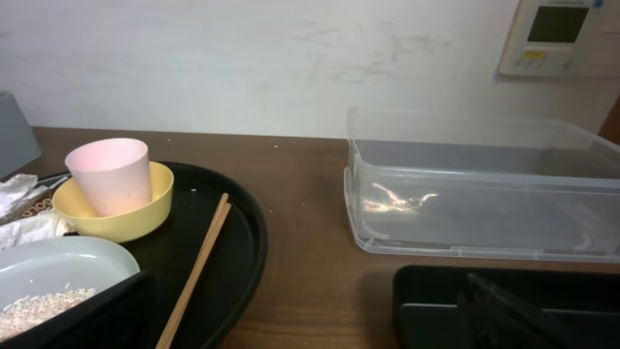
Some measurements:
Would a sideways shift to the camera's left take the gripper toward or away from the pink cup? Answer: toward
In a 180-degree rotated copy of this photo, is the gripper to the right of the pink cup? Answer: no
